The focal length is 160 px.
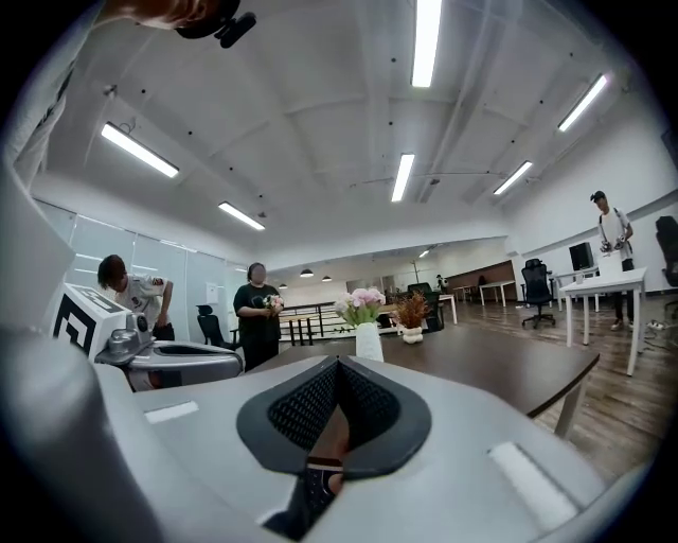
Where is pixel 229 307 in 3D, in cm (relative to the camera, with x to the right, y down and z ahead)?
(-261.6, 75.7, 334.0)

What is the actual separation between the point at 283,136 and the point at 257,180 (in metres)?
1.146

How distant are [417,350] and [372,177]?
11.654ft

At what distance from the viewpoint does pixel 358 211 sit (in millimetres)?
4089

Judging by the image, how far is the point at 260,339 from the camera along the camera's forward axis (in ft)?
4.687

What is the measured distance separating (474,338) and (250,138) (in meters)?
3.506

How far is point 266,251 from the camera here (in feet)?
14.543

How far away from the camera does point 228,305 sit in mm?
3316

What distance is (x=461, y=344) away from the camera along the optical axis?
580mm

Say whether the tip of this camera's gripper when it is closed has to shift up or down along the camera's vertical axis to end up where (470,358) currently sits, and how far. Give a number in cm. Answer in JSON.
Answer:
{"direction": "down", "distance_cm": 23.8}

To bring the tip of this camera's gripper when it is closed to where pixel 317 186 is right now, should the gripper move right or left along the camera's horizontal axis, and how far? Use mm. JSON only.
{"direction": "left", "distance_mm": 496}

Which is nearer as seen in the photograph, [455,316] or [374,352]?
[374,352]

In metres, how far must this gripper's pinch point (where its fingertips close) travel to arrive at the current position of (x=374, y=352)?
0.328

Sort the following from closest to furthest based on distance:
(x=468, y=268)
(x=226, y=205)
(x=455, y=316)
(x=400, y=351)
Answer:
(x=400, y=351)
(x=226, y=205)
(x=455, y=316)
(x=468, y=268)

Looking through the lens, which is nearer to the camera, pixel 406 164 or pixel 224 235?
pixel 406 164

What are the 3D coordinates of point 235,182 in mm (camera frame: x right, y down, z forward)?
(-2073, -1845, 2616)

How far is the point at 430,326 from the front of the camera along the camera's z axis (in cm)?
193.2

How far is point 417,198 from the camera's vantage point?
369.1 centimetres

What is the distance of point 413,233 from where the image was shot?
12.437 feet

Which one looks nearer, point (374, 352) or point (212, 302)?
point (374, 352)

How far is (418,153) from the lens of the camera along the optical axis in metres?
2.448

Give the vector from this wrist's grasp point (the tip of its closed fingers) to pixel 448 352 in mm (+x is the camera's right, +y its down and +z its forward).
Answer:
(447, 259, 429)

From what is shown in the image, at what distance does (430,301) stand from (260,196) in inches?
157.12

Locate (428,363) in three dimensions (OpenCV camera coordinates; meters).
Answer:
(0.321, 0.317, 0.492)

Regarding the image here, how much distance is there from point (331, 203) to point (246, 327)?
354.3 cm

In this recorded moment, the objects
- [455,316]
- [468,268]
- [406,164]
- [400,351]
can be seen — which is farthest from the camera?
[468,268]

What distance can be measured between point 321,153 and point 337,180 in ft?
2.623
